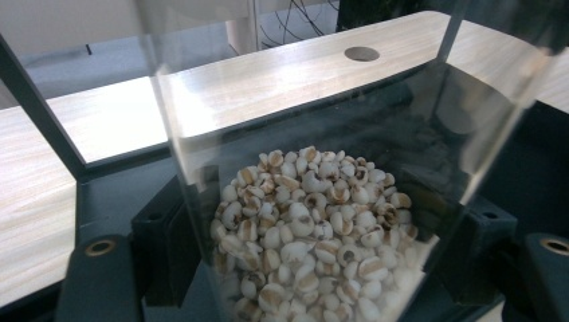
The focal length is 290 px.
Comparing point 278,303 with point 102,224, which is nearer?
point 278,303

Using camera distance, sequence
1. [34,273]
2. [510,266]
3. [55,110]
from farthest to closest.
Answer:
[55,110] → [34,273] → [510,266]

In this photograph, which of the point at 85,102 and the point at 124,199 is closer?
the point at 124,199

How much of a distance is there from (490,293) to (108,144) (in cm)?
30.7

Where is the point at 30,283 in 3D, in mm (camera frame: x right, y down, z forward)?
(-155, 75, 177)

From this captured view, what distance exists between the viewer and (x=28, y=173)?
0.250 metres

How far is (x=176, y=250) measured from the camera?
0.073m

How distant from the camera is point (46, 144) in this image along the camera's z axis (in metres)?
0.283

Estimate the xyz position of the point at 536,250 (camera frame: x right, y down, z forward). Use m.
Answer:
(0.053, 0.019, 0.061)

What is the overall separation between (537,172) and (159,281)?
0.273 meters

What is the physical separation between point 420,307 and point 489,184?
0.129 meters

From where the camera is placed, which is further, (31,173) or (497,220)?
(31,173)

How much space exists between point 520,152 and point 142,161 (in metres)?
0.314

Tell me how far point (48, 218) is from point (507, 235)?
272mm

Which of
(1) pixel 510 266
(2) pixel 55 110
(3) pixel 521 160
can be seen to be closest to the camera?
(1) pixel 510 266

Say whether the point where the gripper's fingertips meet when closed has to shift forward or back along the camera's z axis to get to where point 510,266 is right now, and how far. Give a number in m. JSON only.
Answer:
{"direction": "back", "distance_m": 0.048}

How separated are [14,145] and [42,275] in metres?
0.173

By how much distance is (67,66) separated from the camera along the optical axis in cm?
200.7

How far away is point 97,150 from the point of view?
0.272 meters

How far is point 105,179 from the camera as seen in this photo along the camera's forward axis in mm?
231

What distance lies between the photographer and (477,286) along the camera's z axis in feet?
0.237

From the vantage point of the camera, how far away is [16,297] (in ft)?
0.560

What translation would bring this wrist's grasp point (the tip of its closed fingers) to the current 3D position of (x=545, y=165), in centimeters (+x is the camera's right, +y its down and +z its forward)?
(19.6, -0.4, 11.4)

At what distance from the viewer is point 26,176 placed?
249 mm

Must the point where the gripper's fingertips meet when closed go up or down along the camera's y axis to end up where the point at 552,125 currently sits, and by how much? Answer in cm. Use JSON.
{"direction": "up", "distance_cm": 4.0}

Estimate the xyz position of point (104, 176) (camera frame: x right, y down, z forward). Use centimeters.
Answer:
(-14.5, 1.2, 23.3)

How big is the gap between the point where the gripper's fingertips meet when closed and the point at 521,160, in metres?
0.217
